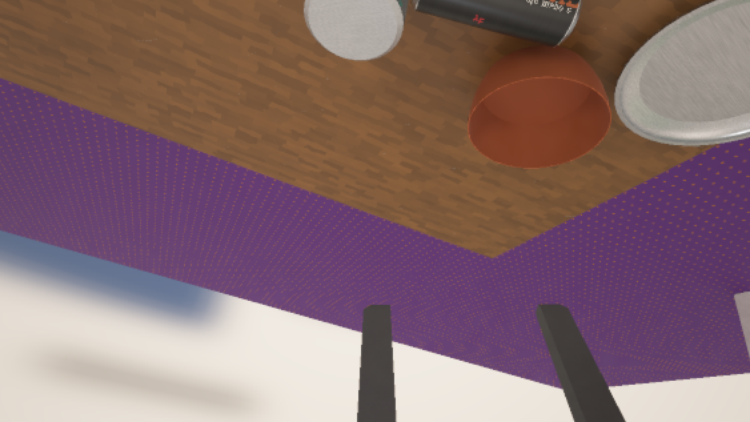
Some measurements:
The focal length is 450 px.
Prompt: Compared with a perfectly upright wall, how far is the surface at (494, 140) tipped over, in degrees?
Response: About 11 degrees.

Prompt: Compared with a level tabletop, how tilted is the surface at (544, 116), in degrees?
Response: About 2 degrees.

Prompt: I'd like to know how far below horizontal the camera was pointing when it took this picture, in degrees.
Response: About 30 degrees.

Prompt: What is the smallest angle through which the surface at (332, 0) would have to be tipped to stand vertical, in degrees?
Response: About 90 degrees.

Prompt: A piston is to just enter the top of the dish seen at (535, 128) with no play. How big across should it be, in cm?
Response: About 13.6 cm.

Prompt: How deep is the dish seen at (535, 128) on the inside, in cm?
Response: About 5.5 cm.

